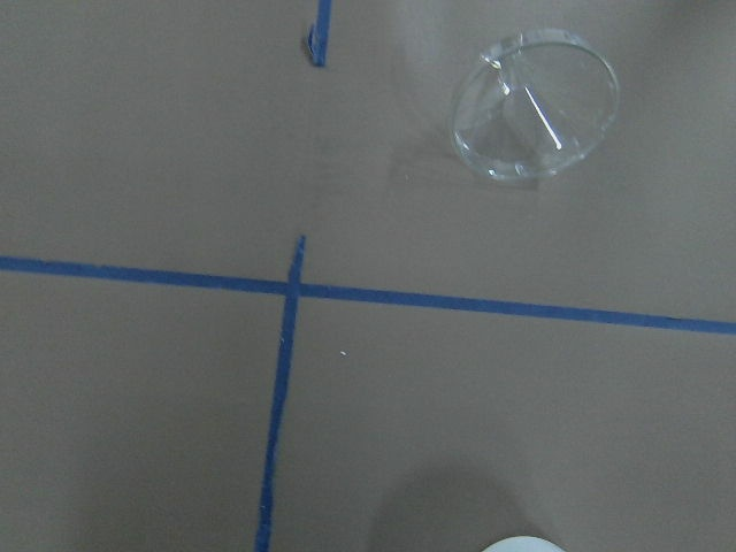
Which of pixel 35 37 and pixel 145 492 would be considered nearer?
pixel 145 492

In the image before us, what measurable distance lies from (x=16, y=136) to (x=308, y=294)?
9.08 inches

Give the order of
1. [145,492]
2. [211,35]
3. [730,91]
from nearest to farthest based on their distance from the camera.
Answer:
1. [145,492]
2. [211,35]
3. [730,91]

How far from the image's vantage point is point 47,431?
1.138ft

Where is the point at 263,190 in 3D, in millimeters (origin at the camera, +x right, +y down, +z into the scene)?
(-76, -64, 390)

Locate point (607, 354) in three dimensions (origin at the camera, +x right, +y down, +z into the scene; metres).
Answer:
(0.185, 0.059, 0.411)

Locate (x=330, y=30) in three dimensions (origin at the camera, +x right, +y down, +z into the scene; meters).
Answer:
(-0.029, -0.193, 0.415)

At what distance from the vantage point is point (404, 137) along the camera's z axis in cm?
41.2

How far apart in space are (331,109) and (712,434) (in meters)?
0.388

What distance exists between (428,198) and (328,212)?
0.254 ft

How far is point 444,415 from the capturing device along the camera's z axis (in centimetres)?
38.7

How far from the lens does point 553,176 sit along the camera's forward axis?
1.399ft

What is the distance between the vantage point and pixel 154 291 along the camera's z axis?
0.369 m

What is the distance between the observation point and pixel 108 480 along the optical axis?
0.348m

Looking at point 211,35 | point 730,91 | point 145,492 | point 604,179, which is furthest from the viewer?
point 730,91

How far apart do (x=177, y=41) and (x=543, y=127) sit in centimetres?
29.0

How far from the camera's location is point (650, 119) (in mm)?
447

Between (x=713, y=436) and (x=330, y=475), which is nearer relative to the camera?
(x=330, y=475)

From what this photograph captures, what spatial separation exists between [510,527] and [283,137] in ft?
1.076

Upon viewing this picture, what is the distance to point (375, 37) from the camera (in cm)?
42.0

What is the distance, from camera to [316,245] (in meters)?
0.390

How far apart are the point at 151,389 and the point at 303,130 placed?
21.4 centimetres
